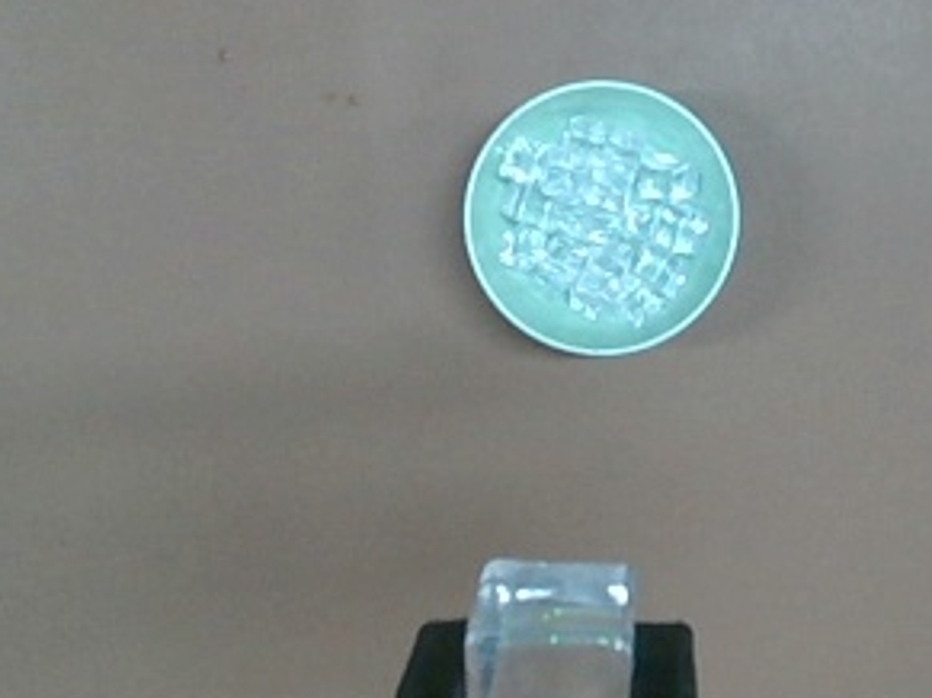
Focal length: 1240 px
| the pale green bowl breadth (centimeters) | 13.5 |
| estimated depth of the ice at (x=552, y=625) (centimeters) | 14.6 |
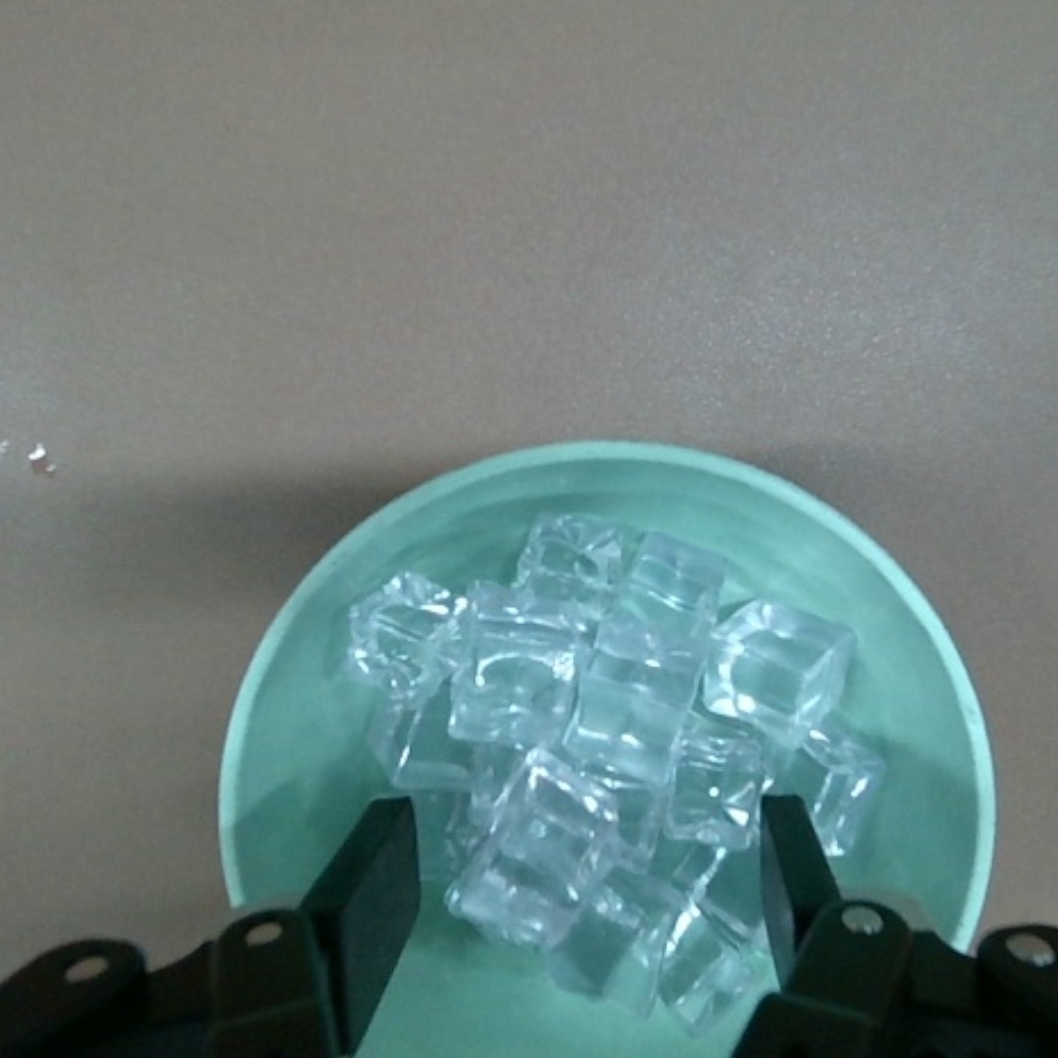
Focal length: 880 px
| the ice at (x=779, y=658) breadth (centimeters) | 2.7 |
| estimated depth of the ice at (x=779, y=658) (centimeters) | 17.9 |
